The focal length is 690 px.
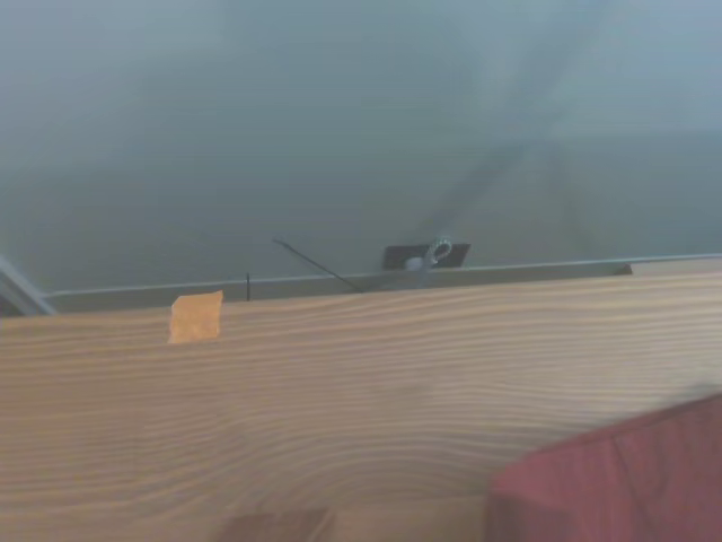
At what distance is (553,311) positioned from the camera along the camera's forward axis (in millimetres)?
299

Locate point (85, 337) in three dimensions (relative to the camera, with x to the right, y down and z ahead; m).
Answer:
(-0.114, 0.026, 0.292)

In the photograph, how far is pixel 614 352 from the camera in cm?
29.2

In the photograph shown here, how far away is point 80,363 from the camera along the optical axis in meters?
0.287

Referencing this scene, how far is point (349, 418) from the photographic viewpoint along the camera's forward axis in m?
0.279

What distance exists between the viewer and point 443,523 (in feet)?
0.853

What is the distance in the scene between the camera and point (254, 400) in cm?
28.2

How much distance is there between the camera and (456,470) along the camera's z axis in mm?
270

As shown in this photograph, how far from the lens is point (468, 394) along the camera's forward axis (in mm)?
284

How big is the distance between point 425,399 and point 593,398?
0.068 metres

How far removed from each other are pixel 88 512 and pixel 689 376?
9.59 inches

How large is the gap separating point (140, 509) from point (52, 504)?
3.4 centimetres

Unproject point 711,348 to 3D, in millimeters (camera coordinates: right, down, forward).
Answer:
(147, 31, 293)

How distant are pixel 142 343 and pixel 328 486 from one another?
0.098 meters

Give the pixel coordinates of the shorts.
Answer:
(616, 479)

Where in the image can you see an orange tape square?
[196,317]
